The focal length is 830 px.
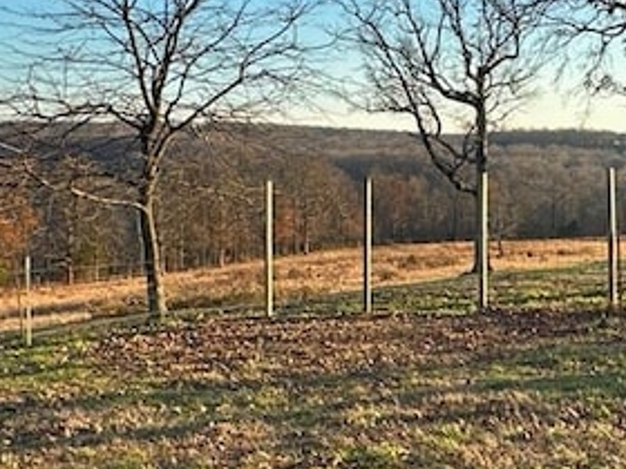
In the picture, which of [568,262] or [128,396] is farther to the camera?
[568,262]

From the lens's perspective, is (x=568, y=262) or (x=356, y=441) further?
(x=568, y=262)

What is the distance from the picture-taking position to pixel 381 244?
143ft

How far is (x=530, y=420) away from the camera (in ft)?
19.4

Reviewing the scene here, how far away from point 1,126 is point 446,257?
20.3 meters

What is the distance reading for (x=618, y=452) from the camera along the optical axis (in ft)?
16.8

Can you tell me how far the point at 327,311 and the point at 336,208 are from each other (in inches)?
1195

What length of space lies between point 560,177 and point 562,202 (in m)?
2.02

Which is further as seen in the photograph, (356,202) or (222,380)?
(356,202)

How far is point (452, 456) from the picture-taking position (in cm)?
526

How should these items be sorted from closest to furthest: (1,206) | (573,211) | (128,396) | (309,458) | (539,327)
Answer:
(309,458) → (128,396) → (539,327) → (1,206) → (573,211)

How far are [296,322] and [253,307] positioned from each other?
294 centimetres

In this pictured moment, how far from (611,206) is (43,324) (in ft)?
39.3

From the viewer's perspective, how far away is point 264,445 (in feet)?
19.0

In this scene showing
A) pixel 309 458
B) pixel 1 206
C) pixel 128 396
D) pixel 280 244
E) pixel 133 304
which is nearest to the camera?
pixel 309 458

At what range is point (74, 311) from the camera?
2153cm

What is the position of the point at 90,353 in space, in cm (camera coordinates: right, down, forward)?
(-237, 129, 974)

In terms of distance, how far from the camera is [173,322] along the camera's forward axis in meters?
12.1

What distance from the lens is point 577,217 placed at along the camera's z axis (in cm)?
4832

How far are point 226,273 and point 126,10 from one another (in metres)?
18.6

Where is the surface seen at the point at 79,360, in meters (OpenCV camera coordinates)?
(-2.40, 1.31, 9.39)

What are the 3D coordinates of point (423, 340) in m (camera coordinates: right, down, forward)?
(1.25, 1.18, 9.32)

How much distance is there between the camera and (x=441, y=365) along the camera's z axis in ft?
26.1
